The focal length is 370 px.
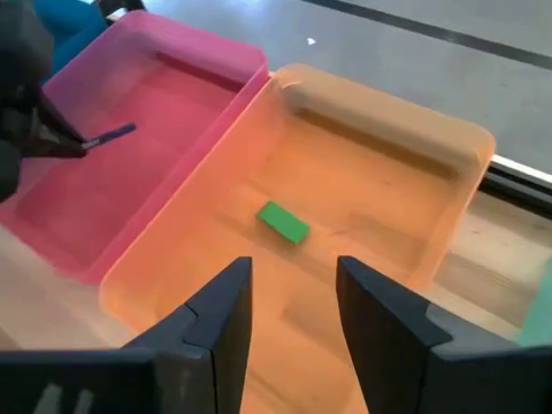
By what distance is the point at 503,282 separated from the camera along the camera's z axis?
0.292 meters

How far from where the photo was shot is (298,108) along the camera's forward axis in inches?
14.82

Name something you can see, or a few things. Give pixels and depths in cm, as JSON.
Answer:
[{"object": "orange bin", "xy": [464, 143], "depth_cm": 29.3}]

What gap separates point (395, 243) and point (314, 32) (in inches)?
68.34

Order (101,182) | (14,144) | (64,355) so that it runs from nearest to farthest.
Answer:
(64,355)
(14,144)
(101,182)

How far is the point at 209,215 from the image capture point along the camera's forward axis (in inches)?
13.39

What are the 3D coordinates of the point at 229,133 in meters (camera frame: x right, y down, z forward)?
(-0.039, -0.060, 0.307)

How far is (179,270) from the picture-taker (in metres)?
0.320

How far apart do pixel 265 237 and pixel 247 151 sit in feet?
0.275

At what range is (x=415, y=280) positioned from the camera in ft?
0.957

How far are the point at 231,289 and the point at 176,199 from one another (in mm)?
213

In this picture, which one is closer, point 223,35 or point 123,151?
point 123,151

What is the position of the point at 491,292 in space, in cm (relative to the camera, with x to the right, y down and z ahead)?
(16.5, 6.6, 28.9)

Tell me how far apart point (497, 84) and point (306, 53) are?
81.8cm

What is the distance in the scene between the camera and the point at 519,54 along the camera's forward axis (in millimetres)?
1618

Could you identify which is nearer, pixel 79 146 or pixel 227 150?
pixel 227 150

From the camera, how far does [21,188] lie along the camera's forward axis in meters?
0.373

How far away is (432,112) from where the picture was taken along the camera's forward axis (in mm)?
297
